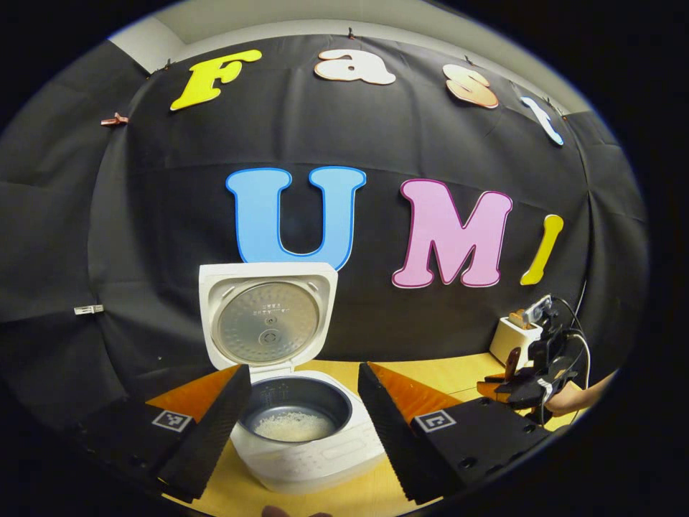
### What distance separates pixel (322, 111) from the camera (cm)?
47.9cm

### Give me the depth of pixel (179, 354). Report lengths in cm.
56.0cm

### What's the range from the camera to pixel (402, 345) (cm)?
67.8cm

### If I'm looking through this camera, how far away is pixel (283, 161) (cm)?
49.4cm

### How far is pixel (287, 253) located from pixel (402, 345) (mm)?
488mm

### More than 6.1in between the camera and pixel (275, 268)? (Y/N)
Y

